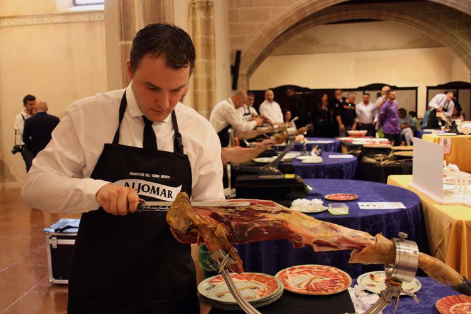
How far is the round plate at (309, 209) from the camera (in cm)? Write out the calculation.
Opposite edges: (291, 209), (327, 208)
Actual size ≈ 22.9 cm
Size in the image = sqrt((327 - 291)^2 + (209 - 208)^2) = 36 px
Focal length ≈ 490 px
Distance from the camera = focal length * actual size / size in the image = 490 * 22.9 / 36 = 311.7 cm
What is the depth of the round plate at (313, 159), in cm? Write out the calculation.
Opposite edges: (301, 159), (322, 160)
Actual size ≈ 24.5 cm
Size in the image = sqrt((322 - 301)^2 + (160 - 159)^2) = 21 px
Distance from the camera = focal length * actual size / size in the image = 490 * 24.5 / 21 = 571.7 cm
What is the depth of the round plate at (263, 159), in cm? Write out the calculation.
Opposite edges: (252, 160), (276, 158)
Actual size ≈ 26.1 cm
Size in the image = sqrt((276 - 252)^2 + (160 - 158)^2) = 24 px
Distance from the camera = focal length * actual size / size in the image = 490 * 26.1 / 24 = 532.9 cm
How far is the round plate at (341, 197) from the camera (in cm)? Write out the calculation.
Opposite edges: (323, 197), (358, 197)
Actual size ≈ 24.4 cm
Size in the image = 358 - 323 = 35 px
Distance from the camera = focal length * actual size / size in the image = 490 * 24.4 / 35 = 341.6 cm
